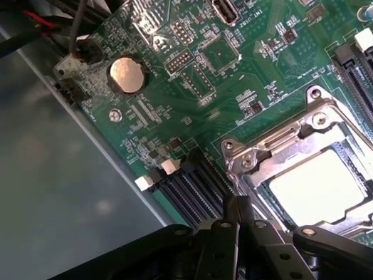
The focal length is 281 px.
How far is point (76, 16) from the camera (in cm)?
12.5
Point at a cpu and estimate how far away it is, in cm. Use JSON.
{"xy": [316, 188], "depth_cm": 15.8}
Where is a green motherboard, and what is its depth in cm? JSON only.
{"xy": [200, 57], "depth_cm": 15.2}
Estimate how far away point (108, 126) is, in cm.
17.4
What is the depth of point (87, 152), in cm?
17.2
